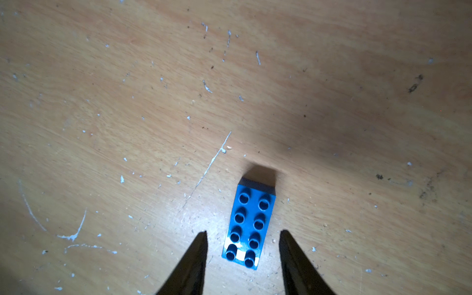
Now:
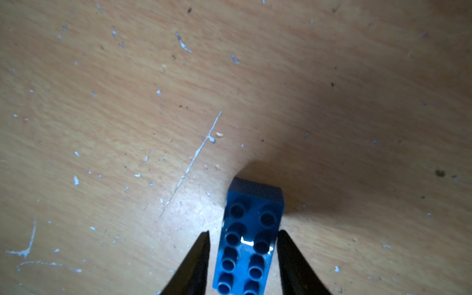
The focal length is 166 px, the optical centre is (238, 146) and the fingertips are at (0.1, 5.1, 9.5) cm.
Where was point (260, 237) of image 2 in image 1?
[258, 217]
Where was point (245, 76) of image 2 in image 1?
[247, 109]
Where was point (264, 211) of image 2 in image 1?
[262, 199]
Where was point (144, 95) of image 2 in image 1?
[178, 119]
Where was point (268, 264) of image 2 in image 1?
[262, 238]
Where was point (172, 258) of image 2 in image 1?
[190, 241]
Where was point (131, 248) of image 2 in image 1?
[158, 233]
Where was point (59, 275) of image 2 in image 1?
[97, 256]
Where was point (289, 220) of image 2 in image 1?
[278, 210]
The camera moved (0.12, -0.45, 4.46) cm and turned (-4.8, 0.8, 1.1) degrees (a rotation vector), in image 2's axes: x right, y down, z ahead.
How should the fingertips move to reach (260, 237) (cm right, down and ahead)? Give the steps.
Same point in image 1: (258, 217)
Lens distortion: small
With the camera's turn undone = (258, 217) rotated by (4.8, -0.8, -1.1) degrees = (256, 201)
Shift in y = 201 − 237 = -36 px
Pixels from centre = 201 − 146 = 55 px
Depth = (focal length × move down − pixels from centre × move ahead) / shift = (166 × (-0.45) − 55 × 4.46) / (-36) = (-74.7 − 245.3) / (-36) = -320 / (-36) = 8.9 cm
Right of the camera ≈ 1.2 cm
Down from the camera ≈ 4.6 cm
Offset = (right, down, depth) − fingertips = (1.2, 4.6, 8.9) − (0.1, 5.1, 9.5) = (1.1, -0.5, -0.6) cm
Between the fingers? yes
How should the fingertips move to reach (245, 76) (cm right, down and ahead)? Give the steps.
Same point in image 1: (247, 109)
Lens distortion: small
With the camera's turn undone = (247, 109) rotated by (4.8, -0.8, -1.1) degrees = (244, 94)
Shift in y = 94 − 76 = 18 px
Pixels from centre = 94 − 146 = -52 px
Depth = (focal length × move down − pixels from centre × move ahead) / shift = (166 × (-0.45) − (-52) × 4.46) / 18 = (-74.7 − (-231.92)) / 18 = 157.22 / 18 = 8.7 cm
Right of the camera ≈ 0.3 cm
Down from the camera ≈ -3.4 cm
Offset = (right, down, depth) − fingertips = (0.3, -3.4, 8.7) − (0.1, 5.1, 9.5) = (0.2, -8.5, -0.8) cm
Between the fingers? no
